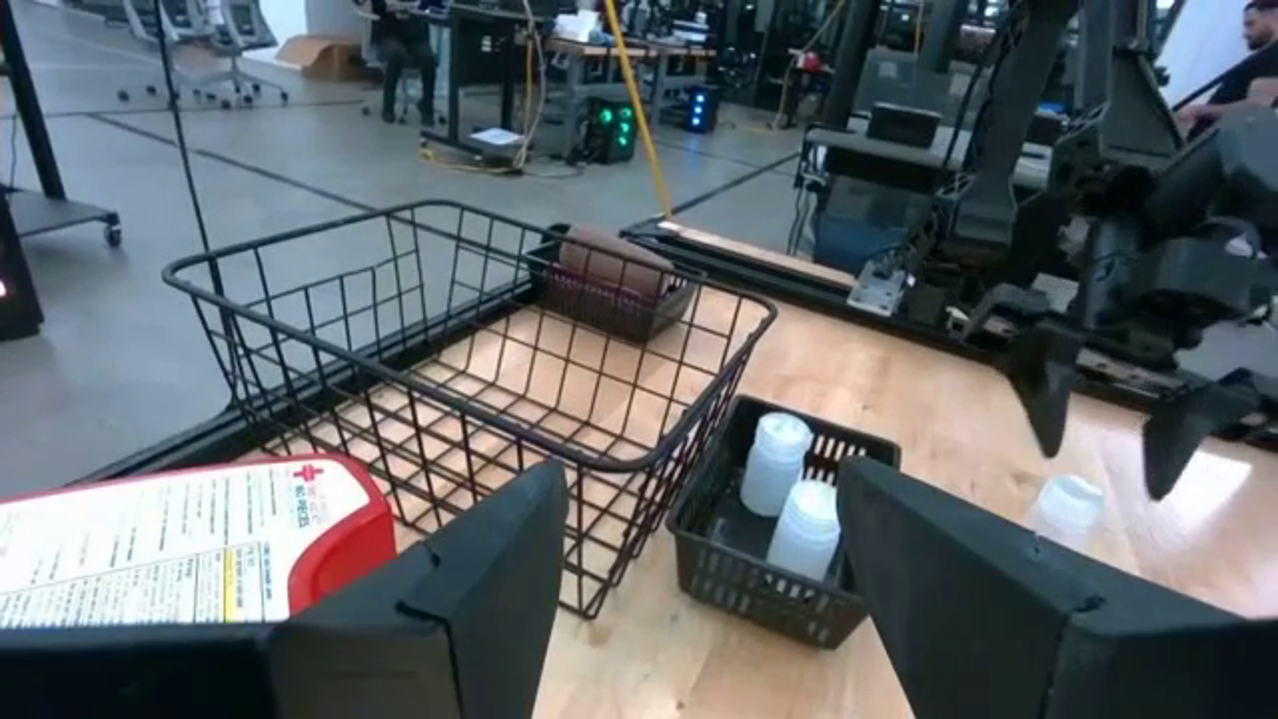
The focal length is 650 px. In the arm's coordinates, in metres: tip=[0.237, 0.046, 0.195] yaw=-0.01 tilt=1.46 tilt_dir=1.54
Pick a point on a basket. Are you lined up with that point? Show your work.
Basket: at (809, 610)
Going straight down, the gripper lands: below the picture
Offset right in the picture ≈ 0.103 m
Offset up in the picture ≈ 0.144 m
Picture right, in the arm's axes = (cos(yaw), sin(yaw)) = (cos(-0.01), sin(-0.01)) = (1.000, -0.010)
Picture up, in the arm's axes = (-sin(yaw), cos(yaw)) = (0.010, 1.000)
Move = offset right × picture right + offset up × picture up = 0.103 × (1.000, -0.010) + 0.144 × (0.010, 1.000) = (0.104, 0.143) m
Goal = tip + move = (0.237, 0.046) + (0.104, 0.143) = (0.341, 0.189) m
Length of the move = √(0.104² + 0.143²) = 0.177 m
Lined up (within 0.02 m)? 0.177 ≥ 0.02, so no
